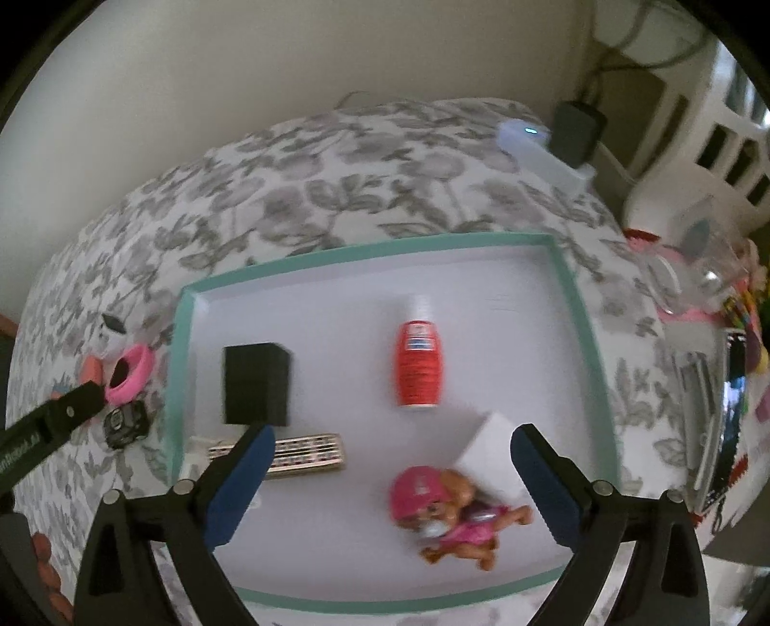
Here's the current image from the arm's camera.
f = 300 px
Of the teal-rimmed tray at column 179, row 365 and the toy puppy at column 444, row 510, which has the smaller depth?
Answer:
The toy puppy
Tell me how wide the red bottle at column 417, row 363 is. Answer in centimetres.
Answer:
2.8cm
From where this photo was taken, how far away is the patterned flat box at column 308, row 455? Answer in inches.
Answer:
6.0in
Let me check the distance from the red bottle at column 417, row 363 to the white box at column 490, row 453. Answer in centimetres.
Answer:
6.6cm
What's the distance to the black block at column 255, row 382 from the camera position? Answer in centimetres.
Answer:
16.4cm
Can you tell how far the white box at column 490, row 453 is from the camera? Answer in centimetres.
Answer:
14.2cm
